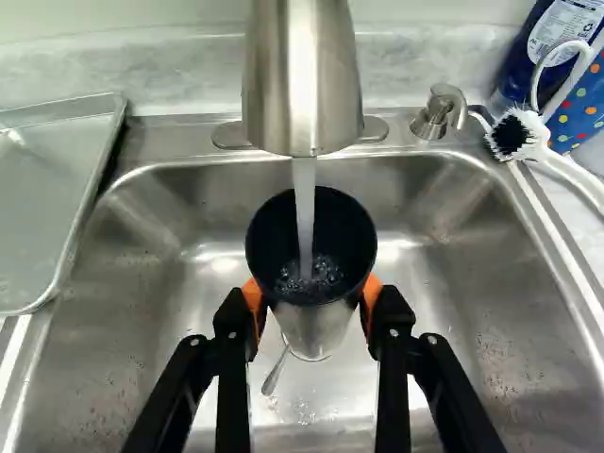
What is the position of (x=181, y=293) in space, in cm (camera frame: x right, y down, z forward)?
(-23.8, 10.8, 41.0)

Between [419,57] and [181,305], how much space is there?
564mm

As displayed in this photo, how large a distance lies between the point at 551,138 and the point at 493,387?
365 mm

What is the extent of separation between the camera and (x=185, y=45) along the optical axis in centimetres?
29.4

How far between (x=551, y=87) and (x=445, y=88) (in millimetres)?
141

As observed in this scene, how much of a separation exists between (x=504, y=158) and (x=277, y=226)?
34.2 cm

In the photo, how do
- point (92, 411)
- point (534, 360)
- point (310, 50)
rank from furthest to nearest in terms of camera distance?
point (534, 360)
point (92, 411)
point (310, 50)

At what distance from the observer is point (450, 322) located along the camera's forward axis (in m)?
0.391

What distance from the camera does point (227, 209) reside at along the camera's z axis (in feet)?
1.248

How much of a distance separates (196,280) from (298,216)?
375 mm

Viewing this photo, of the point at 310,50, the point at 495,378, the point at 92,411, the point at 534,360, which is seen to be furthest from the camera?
the point at 495,378

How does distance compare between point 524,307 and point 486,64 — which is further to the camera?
point 486,64

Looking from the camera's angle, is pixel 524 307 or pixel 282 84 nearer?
pixel 282 84

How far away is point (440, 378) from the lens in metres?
0.101

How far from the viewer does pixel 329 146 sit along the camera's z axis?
0.287 ft

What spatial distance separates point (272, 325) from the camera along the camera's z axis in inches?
16.28

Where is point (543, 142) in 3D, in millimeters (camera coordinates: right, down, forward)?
(297, -120, 278)

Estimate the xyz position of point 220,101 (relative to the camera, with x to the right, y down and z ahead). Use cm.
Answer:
(-14.5, -21.4, 35.4)

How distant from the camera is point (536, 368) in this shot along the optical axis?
0.259 metres

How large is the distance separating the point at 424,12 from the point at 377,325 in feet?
1.379

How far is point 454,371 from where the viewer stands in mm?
101

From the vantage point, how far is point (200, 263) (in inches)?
17.22

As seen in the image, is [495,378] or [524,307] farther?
[495,378]
